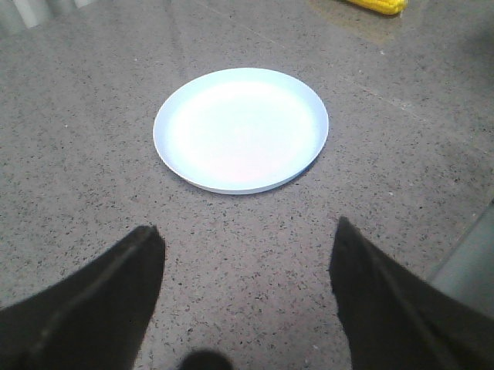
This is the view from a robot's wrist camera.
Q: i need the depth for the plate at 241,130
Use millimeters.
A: 411 millimeters
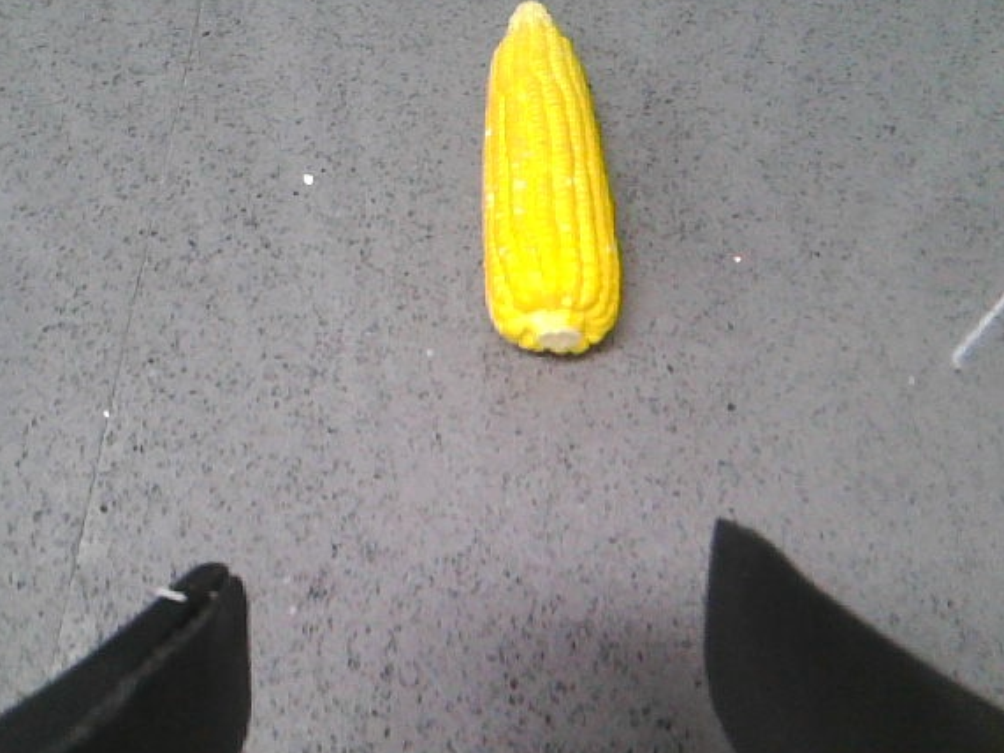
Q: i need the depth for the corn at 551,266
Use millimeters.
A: 312 millimeters
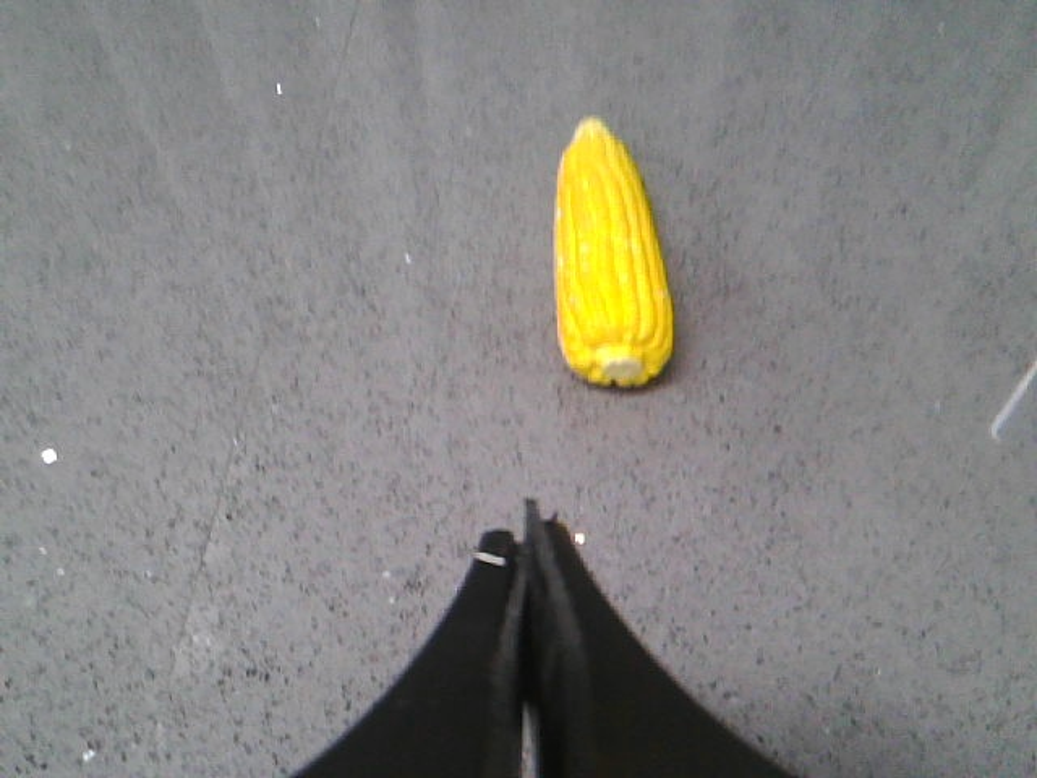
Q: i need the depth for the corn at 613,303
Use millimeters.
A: 341 millimeters
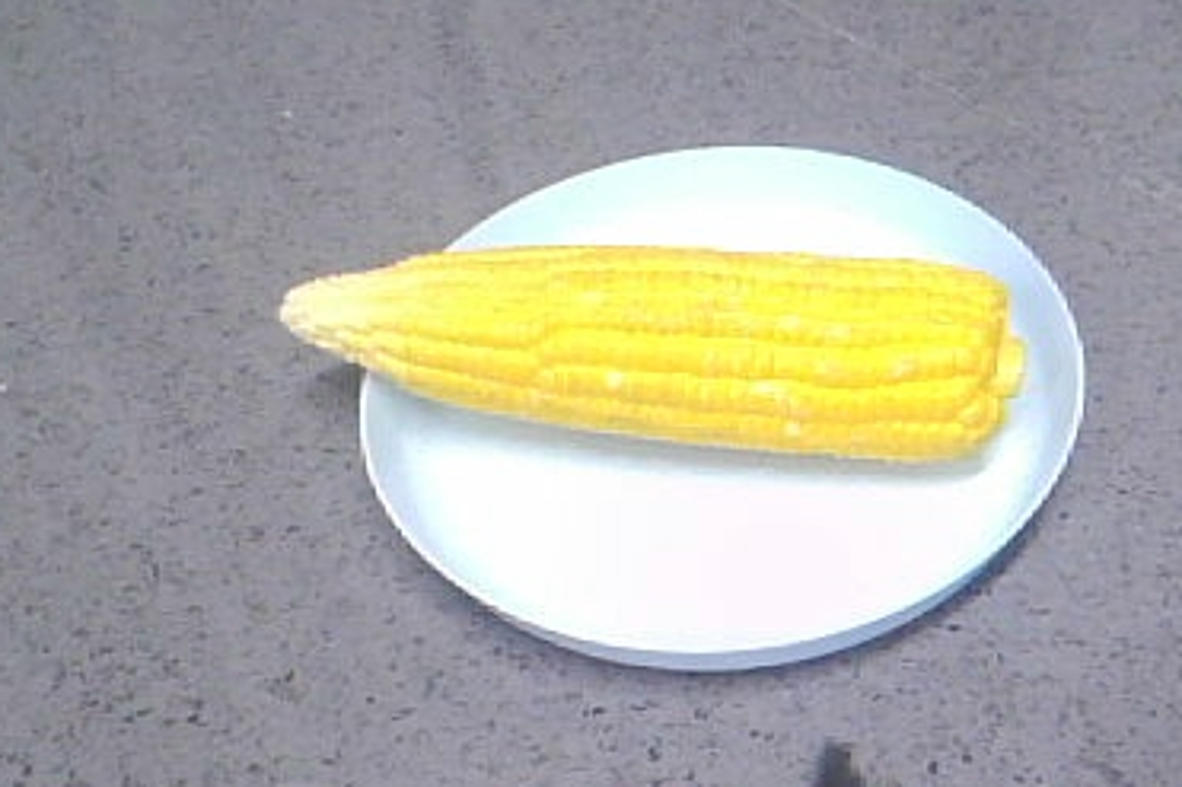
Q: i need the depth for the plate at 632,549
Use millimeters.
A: 380 millimeters
